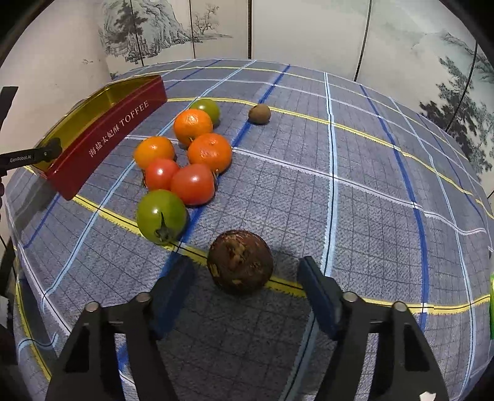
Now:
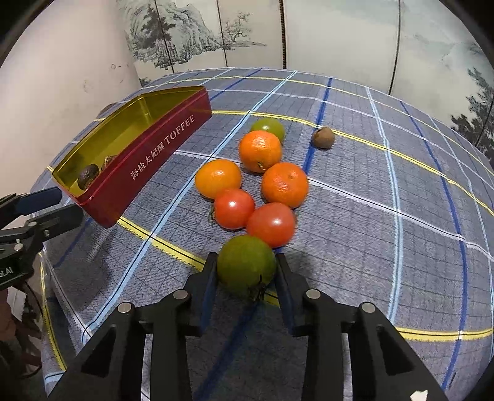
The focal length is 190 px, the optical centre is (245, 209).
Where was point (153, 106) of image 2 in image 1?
[115, 98]
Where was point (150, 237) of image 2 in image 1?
[98, 209]
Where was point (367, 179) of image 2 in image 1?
[301, 148]
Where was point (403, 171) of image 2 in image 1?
[347, 142]
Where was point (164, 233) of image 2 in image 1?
[109, 204]
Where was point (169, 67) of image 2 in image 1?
[139, 61]
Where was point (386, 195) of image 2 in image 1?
[322, 161]
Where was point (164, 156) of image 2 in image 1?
[116, 140]
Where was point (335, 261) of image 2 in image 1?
[255, 220]
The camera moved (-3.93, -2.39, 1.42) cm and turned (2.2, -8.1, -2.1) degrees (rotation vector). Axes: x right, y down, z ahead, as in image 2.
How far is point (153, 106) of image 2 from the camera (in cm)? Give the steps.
Match in image 1: (115, 98)
Lens distortion: too large to triangulate
Depth ≈ 30.7 cm
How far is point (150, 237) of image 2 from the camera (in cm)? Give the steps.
Match in image 1: (98, 209)
Lens distortion: too large to triangulate
Depth ≈ 15.2 cm
